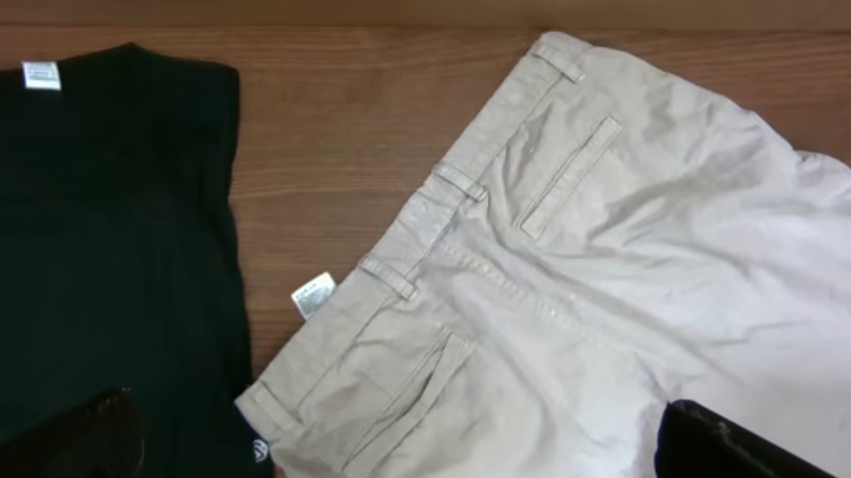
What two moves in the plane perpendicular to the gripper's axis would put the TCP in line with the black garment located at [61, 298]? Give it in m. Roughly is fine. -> It's 0.28 m left and 0.17 m down.
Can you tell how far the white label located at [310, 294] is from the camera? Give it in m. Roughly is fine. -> Approximately 0.46 m.
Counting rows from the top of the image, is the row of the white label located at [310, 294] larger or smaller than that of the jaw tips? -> The row number is smaller for the white label located at [310, 294].
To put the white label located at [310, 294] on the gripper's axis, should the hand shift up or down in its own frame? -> Shift down.
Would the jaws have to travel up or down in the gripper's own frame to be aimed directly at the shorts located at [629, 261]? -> Shift down.
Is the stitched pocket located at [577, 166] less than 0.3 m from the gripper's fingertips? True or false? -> False
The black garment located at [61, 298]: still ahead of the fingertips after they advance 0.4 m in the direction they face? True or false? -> False
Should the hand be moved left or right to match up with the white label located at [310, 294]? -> Left, that's it.
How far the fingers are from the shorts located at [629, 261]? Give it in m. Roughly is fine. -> 0.42 m, roughly.
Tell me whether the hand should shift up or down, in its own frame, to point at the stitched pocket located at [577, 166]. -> Move the gripper down.
